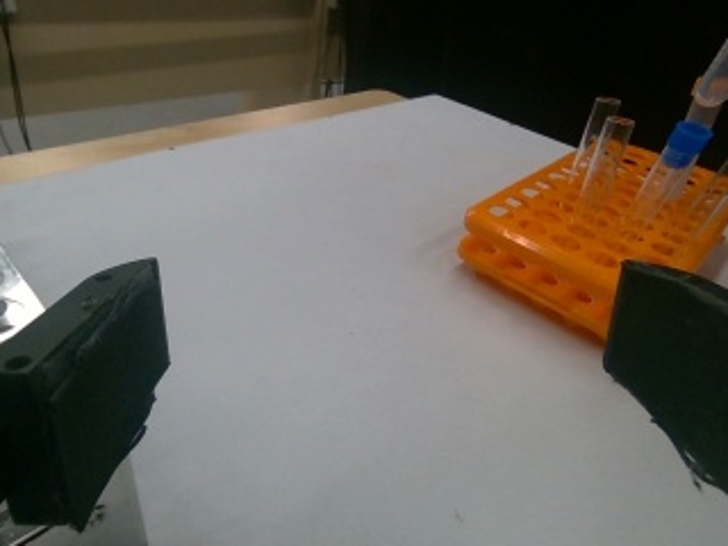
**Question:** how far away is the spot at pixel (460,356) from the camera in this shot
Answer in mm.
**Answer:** 283

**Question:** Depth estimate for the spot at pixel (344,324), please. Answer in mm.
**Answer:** 291

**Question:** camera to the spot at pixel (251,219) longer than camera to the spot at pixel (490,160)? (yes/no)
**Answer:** No

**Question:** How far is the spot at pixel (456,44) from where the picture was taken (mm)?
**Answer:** 1381

